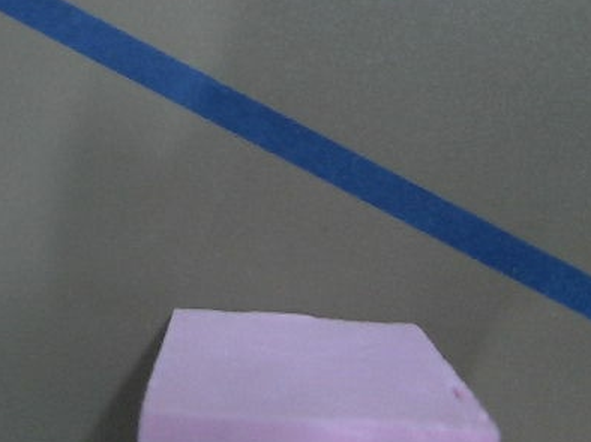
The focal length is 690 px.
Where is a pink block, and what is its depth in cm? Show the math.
Location: (261, 397)
Endpoints: (146, 398), (474, 398)
Span in the image = 474 - 146 = 328 px
True span: about 6.1 cm
Distance = focal length * true span / span in the image = 690 * 6.1 / 328 = 12.8 cm
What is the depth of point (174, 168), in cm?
17.8
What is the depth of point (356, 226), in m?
0.178
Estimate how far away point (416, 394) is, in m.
0.130
